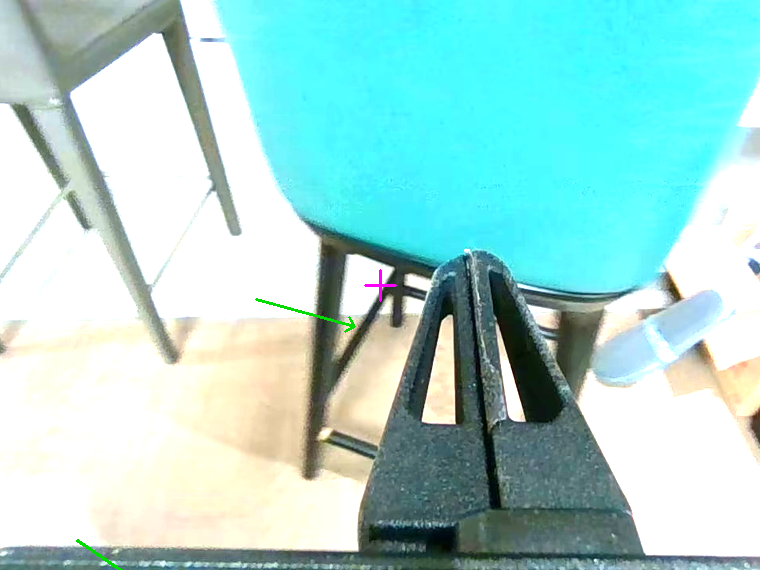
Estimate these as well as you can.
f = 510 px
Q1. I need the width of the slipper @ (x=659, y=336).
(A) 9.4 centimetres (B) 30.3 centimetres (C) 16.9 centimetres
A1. (A)

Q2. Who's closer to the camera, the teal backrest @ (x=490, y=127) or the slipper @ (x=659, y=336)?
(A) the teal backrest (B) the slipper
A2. (A)

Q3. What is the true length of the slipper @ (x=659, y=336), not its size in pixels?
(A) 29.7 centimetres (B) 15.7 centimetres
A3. (A)

